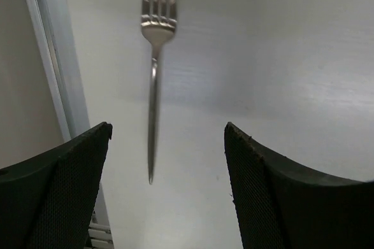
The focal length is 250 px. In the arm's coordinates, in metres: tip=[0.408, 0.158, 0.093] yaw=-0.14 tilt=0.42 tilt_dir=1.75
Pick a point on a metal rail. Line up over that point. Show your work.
Metal rail: at (54, 39)
Where the gripper would land: (181, 76)
Offset right in the picture ≈ -0.112 m
Offset up in the picture ≈ 0.029 m
Picture right, in the arm's axes = (cos(yaw), sin(yaw)) = (cos(-0.14), sin(-0.14)) = (0.990, -0.140)
Picture up, in the arm's axes = (-sin(yaw), cos(yaw)) = (0.140, 0.990)
Move = offset right × picture right + offset up × picture up = -0.112 × (0.990, -0.140) + 0.029 × (0.140, 0.990) = (-0.107, 0.044) m
Target = tip + move = (0.408, 0.158) + (-0.107, 0.044) = (0.301, 0.202) m
Length of the move = √((-0.107)² + 0.044²) = 0.116 m
Already lined up (within 0.02 m)? 0.116 ≥ 0.02, so no
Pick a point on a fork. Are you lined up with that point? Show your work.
Fork: at (155, 65)
Where the gripper would land: (181, 76)
Offset right in the picture ≈ -0.022 m
Offset up in the picture ≈ 0.009 m
Picture right, in the arm's axes = (cos(yaw), sin(yaw)) = (cos(-0.14), sin(-0.14)) = (0.990, -0.140)
Picture up, in the arm's axes = (-sin(yaw), cos(yaw)) = (0.140, 0.990)
Move = offset right × picture right + offset up × picture up = -0.022 × (0.990, -0.140) + 0.009 × (0.140, 0.990) = (-0.021, 0.012) m
Target = tip + move = (0.408, 0.158) + (-0.021, 0.012) = (0.387, 0.170) m
Length of the move = √((-0.021)² + 0.012²) = 0.024 m
Lined up (within 0.02 m)? 0.024 ≥ 0.02, so no
